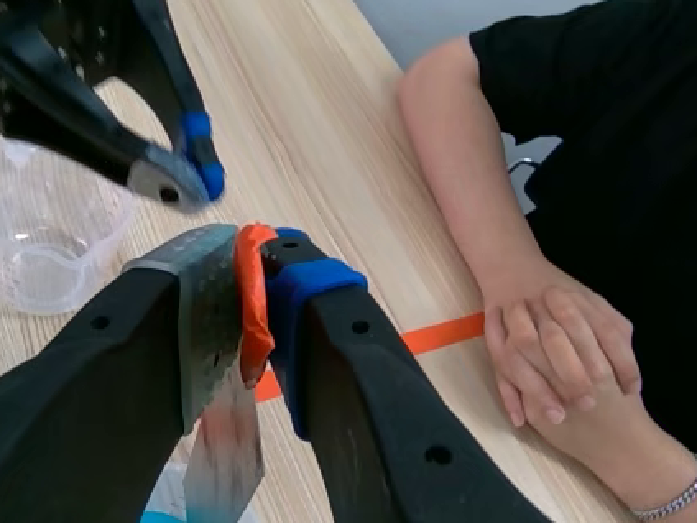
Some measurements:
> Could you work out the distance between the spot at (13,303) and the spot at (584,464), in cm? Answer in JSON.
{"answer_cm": 43.9}
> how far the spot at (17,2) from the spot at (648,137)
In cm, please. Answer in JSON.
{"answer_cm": 53.6}
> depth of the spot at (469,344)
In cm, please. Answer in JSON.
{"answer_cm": 54.9}
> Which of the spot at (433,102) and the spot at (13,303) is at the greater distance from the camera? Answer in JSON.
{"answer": "spot at (433,102)"}
